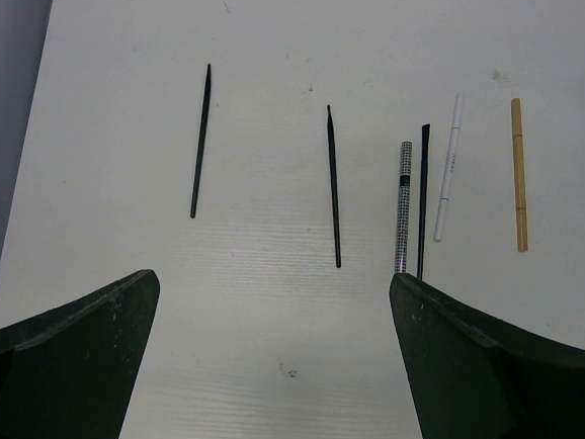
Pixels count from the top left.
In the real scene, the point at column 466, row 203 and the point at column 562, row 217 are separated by 90 mm, point to point.
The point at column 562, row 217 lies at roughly 369 mm from the camera.
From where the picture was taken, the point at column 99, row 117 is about 400 mm away.
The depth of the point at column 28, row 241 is 372 mm.
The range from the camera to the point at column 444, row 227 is 369 mm.
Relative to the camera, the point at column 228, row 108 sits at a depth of 400 mm.
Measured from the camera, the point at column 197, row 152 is 388 mm away.
